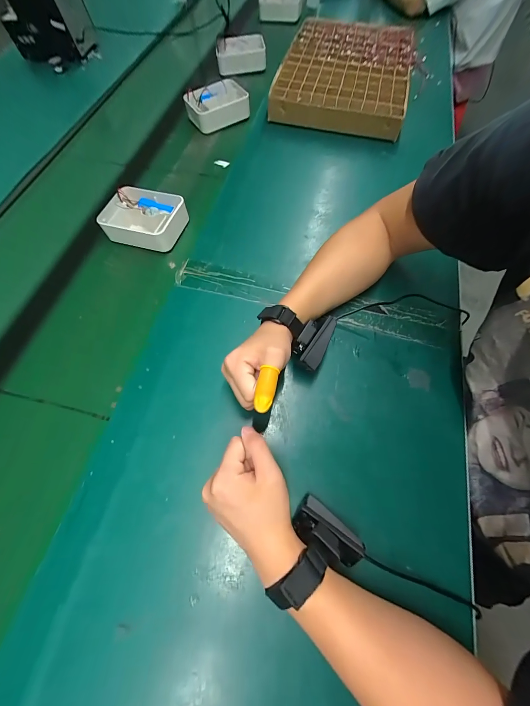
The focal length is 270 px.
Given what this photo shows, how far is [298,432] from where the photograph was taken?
0.35m

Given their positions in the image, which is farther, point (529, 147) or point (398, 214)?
point (398, 214)

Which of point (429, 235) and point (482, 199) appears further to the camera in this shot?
point (429, 235)

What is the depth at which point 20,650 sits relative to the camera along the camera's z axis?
0.859 feet

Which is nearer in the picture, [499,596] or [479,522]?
[479,522]

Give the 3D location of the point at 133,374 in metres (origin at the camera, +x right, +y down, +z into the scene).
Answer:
(-0.182, 0.029, 0.382)

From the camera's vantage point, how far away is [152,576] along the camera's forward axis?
286 mm

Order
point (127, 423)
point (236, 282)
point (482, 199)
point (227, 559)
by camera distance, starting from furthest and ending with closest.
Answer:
point (236, 282) → point (127, 423) → point (227, 559) → point (482, 199)

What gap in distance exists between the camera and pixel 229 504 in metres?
0.25

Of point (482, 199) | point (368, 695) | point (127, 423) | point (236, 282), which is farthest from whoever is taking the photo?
point (236, 282)

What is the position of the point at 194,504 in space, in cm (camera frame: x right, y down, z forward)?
(-8.1, 17.3, 31.4)

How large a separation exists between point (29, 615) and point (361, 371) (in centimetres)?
45.2

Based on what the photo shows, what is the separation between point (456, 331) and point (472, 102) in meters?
1.27

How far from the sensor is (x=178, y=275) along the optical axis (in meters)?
0.44

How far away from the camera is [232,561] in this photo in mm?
291

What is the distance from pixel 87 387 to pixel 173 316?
0.15m

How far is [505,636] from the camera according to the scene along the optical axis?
42.5 cm

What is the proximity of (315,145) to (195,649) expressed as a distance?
80.5 centimetres

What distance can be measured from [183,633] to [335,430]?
0.26 m

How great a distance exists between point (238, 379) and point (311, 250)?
0.28m

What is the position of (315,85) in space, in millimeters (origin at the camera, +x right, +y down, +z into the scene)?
(106, -566, 582)

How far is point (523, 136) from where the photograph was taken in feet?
0.73

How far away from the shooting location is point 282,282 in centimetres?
43.8
